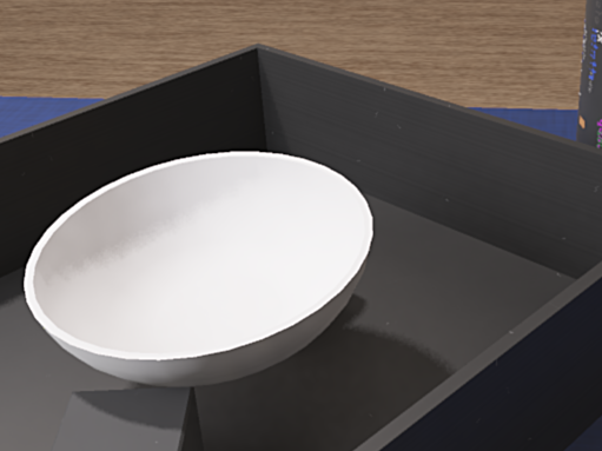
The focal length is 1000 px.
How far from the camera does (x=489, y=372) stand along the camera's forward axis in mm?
332

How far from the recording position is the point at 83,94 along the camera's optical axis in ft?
8.086

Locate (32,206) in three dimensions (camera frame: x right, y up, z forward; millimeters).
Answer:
(-141, 10, 539)

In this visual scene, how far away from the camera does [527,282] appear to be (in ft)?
1.637

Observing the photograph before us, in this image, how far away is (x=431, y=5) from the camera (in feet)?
9.530

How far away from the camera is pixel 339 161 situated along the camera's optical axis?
1.962 feet

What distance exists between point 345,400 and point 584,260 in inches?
5.77

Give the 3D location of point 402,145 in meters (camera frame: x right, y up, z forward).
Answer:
(0.056, 0.044, 0.553)

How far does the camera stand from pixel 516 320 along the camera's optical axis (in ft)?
1.546

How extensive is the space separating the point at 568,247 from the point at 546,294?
27 mm

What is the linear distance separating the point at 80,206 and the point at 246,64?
20.1 centimetres

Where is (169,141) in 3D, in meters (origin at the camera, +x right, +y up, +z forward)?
(-0.076, 0.049, 0.589)

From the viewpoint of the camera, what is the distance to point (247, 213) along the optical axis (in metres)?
0.464

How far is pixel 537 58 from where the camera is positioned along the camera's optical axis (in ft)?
8.158

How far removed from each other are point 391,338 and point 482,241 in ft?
0.324

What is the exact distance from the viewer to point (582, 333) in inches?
14.73
